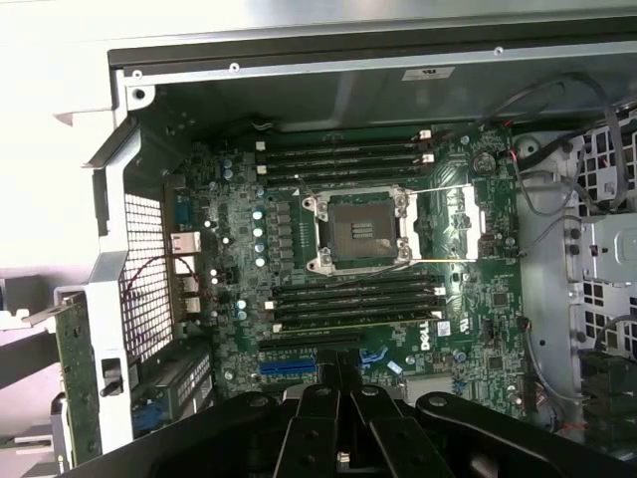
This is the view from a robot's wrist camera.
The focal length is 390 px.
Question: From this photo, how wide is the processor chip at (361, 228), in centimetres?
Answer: It measures about 5.8 cm.

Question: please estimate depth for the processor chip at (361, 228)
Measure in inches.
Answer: I'd estimate 13.9 in.

